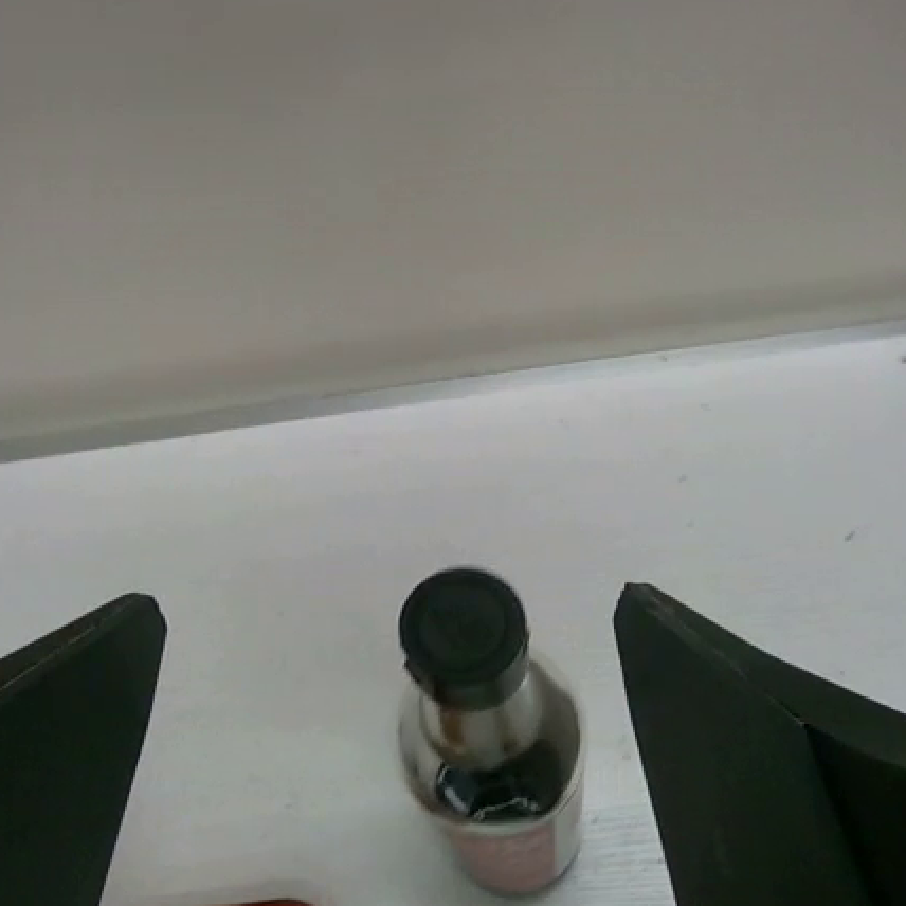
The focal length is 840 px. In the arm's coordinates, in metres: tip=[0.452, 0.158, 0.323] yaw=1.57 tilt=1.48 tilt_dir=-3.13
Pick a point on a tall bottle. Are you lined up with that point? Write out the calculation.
Tall bottle: at (487, 727)
Where the gripper would land if lowered straight down: (464, 806)
Gap right in the picture ≈ 0.011 m
Gap up in the picture ≈ 0.009 m
Picture right, in the arm's axes = (cos(yaw), sin(yaw)) = (cos(1.57), sin(1.57)) = (0.001, 1.000)
Picture up, in the arm's axes = (-sin(yaw), cos(yaw)) = (-1.000, 0.001)
Move = gap right × picture right + gap up × picture up = 0.011 × (0.001, 1.000) + 0.009 × (-1.000, 0.001) = (-0.009, 0.011) m
Goal = tip + move = (0.452, 0.158) + (-0.009, 0.011) = (0.443, 0.169) m
Length of the move = √((-0.009)² + 0.011²) = 0.014 m
Lined up (within 0.02 m)? 0.014 < 0.02, so yes
